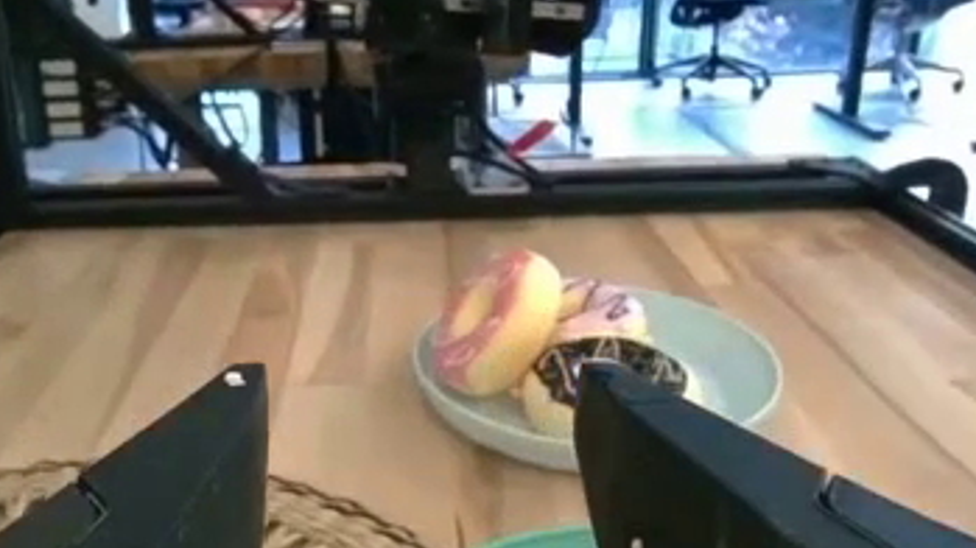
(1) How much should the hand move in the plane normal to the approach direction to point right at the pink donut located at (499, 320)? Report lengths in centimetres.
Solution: 6.1 to the right, 13.4 down
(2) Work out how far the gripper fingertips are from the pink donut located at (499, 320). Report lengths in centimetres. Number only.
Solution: 35.0
